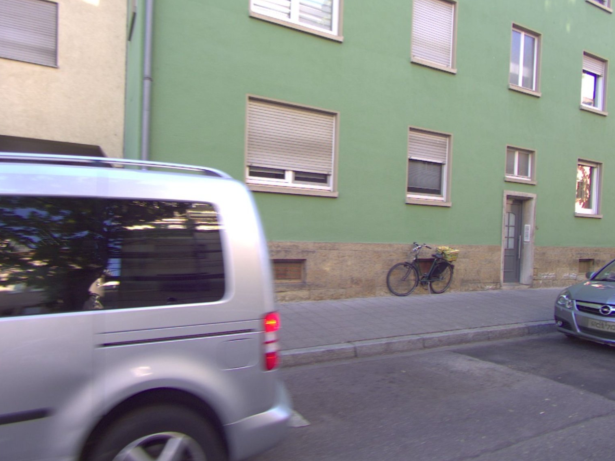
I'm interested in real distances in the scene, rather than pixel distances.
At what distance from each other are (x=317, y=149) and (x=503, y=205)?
5836 mm

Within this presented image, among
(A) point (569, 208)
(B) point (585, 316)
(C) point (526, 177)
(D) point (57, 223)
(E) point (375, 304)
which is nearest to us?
(D) point (57, 223)

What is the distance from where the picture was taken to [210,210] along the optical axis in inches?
85.5

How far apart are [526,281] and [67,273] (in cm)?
1157

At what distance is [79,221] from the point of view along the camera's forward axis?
1.87 m

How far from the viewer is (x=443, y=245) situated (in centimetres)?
939

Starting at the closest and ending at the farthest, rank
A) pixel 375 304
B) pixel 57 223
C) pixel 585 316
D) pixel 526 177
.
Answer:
pixel 57 223, pixel 585 316, pixel 375 304, pixel 526 177

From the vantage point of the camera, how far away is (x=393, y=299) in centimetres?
811

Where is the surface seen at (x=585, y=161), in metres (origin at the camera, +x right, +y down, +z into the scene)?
(8.39, -2.00, 12.47)

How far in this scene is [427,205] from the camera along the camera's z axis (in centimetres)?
924

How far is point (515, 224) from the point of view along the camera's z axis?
36.7 ft

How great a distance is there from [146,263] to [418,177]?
26.8ft

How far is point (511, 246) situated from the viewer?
1115 centimetres

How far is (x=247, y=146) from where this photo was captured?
23.7 feet

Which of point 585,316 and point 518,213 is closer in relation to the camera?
point 585,316

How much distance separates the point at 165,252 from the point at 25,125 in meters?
8.07

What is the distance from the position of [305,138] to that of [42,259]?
610 cm

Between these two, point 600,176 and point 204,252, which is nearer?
point 204,252

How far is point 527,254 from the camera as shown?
1105 centimetres

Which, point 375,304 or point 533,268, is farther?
point 533,268

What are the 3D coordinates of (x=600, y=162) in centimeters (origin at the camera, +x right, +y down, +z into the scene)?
(896, -200, 1266)

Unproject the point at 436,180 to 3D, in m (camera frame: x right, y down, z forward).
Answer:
(3.05, -1.14, 9.63)

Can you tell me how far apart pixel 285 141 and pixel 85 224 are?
5.94 meters
